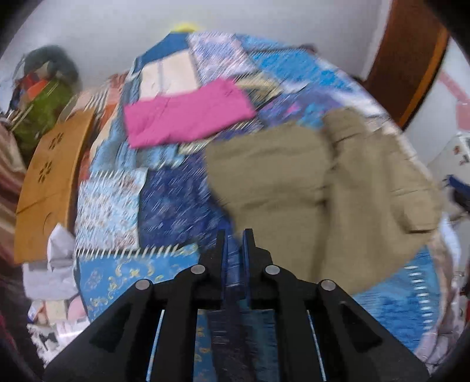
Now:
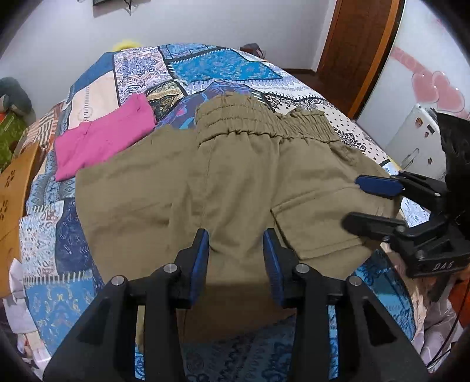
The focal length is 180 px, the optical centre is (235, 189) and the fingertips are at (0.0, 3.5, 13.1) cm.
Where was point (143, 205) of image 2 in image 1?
[299, 187]
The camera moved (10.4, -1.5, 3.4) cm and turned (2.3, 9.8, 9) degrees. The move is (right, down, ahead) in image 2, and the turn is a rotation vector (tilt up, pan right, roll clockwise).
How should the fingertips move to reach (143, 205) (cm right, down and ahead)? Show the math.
Same point in image 1: (299, 187)
Lens distortion: too large to triangulate
Depth ≈ 12.9 cm
Right of the camera ≈ -7.3 cm
Down from the camera ≈ 1.3 cm
Offset = (right, down, depth) − fingertips = (-7.3, 1.3, 12.9) − (0.0, 3.5, 13.1) = (-7.3, -2.2, -0.2) cm
Between the fingers? no
